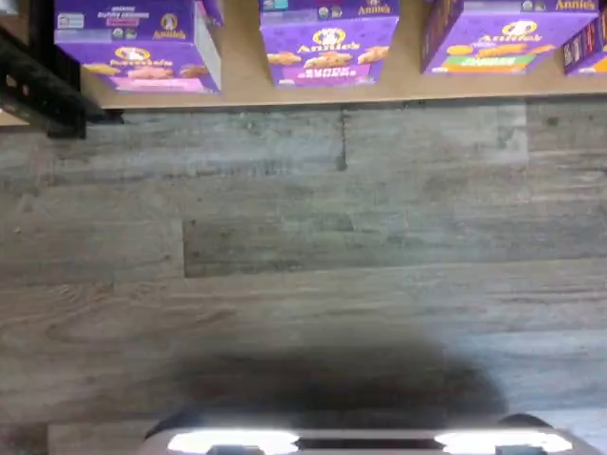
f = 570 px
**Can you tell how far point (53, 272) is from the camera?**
From the viewpoint of this photo, point (53, 272) is 33 in away.

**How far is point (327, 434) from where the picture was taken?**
Measured from the camera, point (327, 434) is 22 in away.

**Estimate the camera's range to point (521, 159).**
In camera coordinates, point (521, 159) has a depth of 33 in.

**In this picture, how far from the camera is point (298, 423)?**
Measured from the camera, point (298, 423) is 32 in away.

